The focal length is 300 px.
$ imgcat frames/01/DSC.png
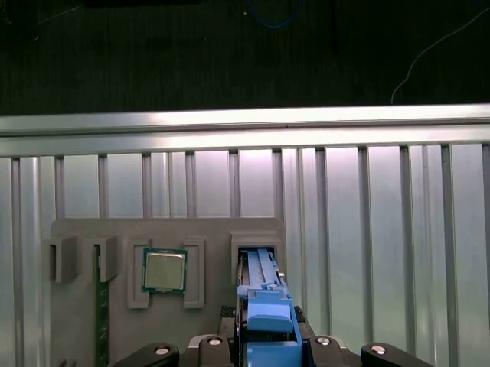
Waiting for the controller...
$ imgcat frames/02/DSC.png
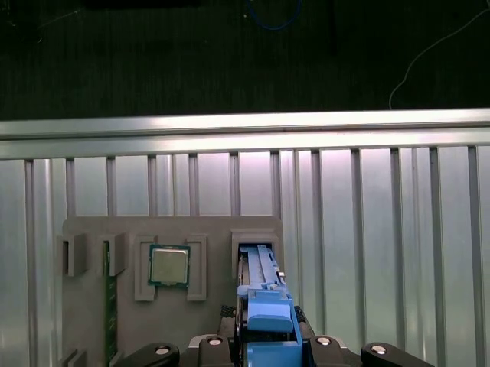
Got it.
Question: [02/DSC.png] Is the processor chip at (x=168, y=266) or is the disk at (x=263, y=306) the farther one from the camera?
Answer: I think the processor chip.

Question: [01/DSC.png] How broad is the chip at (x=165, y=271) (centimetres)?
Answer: Somewhere near 3.7 centimeters.

